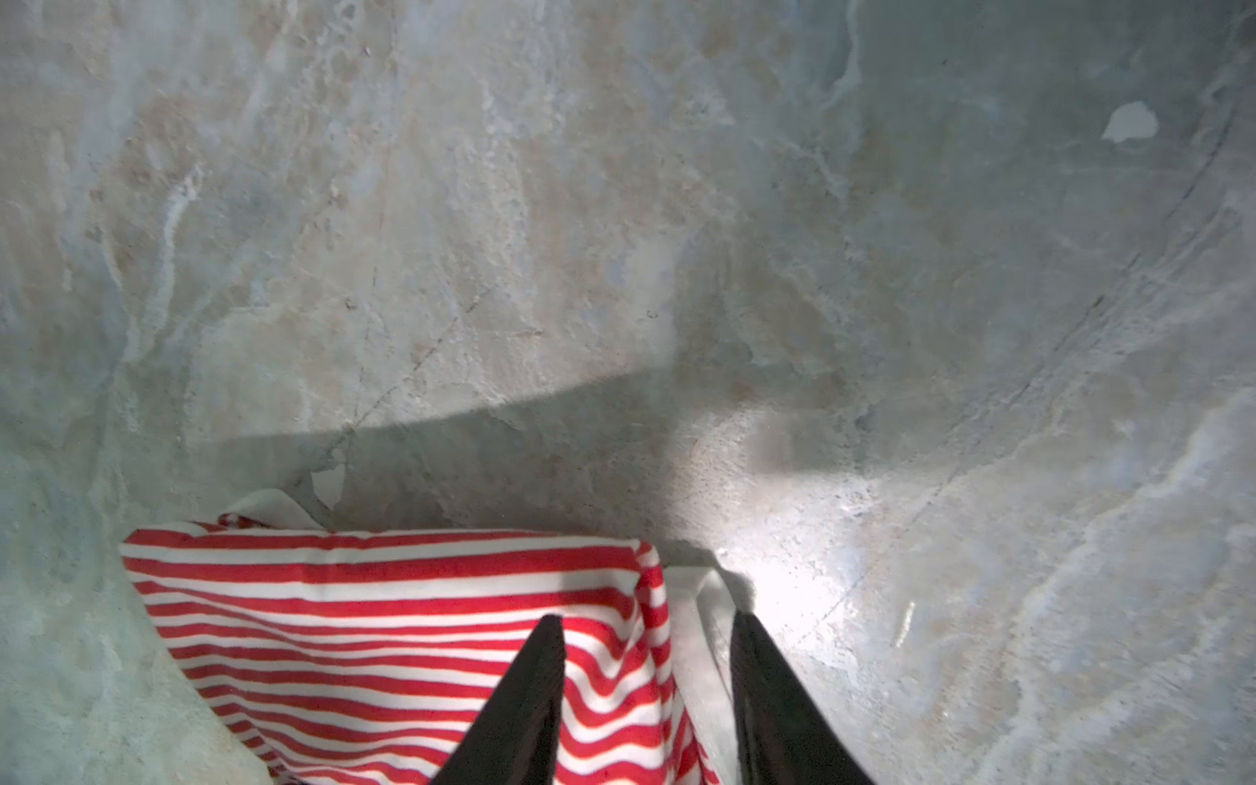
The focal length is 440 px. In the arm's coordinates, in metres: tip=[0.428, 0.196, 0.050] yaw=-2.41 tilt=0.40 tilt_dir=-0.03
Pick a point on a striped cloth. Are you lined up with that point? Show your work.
Striped cloth: pixel (347, 644)
Where the gripper would land: (679, 538)
Offset right in the picture: about -0.104 m
Offset up in the picture: about -0.037 m
Picture right, in the arm's axes = (cos(yaw), sin(yaw)) = (cos(-2.41), sin(-2.41)) = (-0.744, -0.668)
Picture up, in the arm's axes = (-sin(yaw), cos(yaw)) = (0.668, -0.744)
Move = offset right * picture right + offset up * picture up = -0.104 * (-0.744, -0.668) + (-0.037) * (0.668, -0.744) = (0.053, 0.097) m
New position = tip + move = (0.428, 0.196) + (0.053, 0.097) = (0.481, 0.293) m
Length of the move = sqrt(0.053^2 + 0.097^2) = 0.111 m
Lined up (within 0.02 m)? 0.111 >= 0.02, so no
